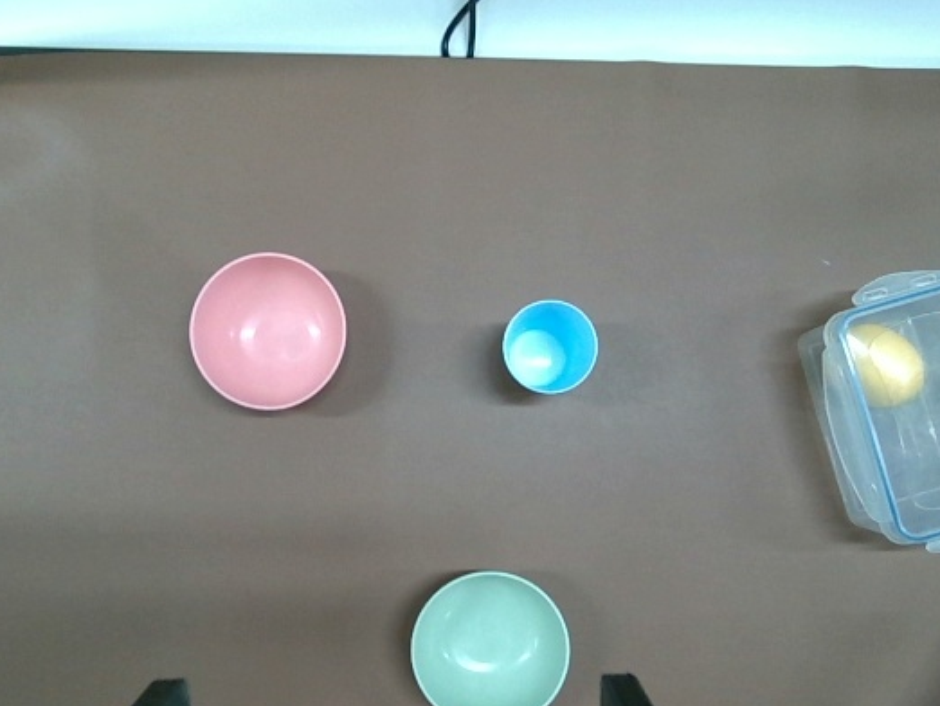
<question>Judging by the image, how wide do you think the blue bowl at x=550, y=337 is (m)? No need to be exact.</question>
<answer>about 0.08 m</answer>
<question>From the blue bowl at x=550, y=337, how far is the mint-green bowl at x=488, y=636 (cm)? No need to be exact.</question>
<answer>about 27 cm</answer>
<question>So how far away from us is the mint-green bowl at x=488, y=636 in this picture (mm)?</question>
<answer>about 630 mm</answer>
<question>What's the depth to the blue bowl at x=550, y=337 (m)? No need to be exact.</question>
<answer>about 0.62 m</answer>
